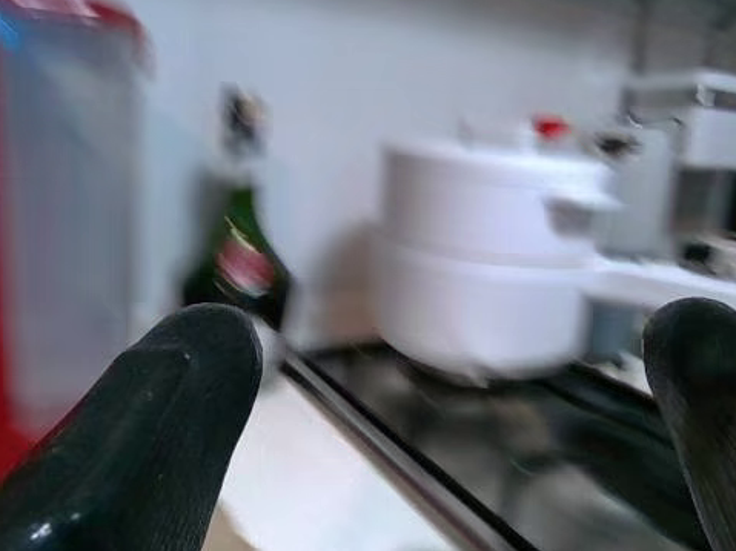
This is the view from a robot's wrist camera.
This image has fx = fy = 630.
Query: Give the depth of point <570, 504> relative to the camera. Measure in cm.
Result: Close to 37.8 cm.
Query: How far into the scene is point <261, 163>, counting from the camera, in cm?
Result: Roughly 58.1 cm from the viewpoint.
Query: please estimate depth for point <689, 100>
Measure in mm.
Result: 787 mm from the camera.
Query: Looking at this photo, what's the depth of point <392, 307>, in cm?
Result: Around 51.4 cm.
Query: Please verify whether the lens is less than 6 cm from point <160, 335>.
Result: no
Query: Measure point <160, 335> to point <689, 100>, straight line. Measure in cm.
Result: Around 86.4 cm.
